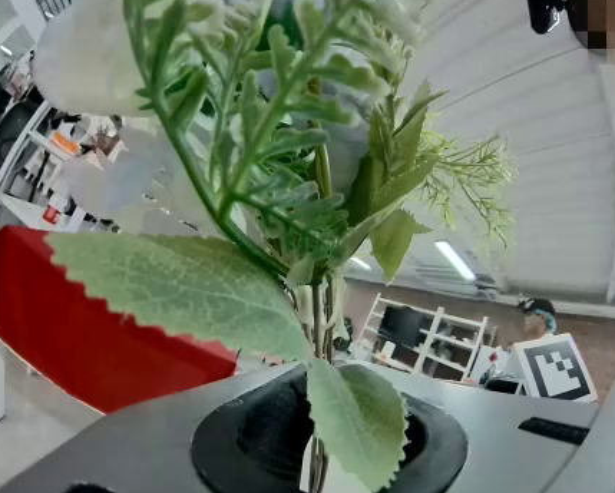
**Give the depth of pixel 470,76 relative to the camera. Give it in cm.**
Roughly 115.8 centimeters from the viewpoint.

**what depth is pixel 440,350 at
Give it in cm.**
368.5 centimeters or so.

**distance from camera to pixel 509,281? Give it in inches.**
About 124.4 inches from the camera.

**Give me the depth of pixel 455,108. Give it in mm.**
Roughly 1452 millimeters from the viewpoint.

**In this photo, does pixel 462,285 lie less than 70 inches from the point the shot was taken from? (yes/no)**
No

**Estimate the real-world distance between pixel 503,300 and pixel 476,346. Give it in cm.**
I get 117.7 centimeters.

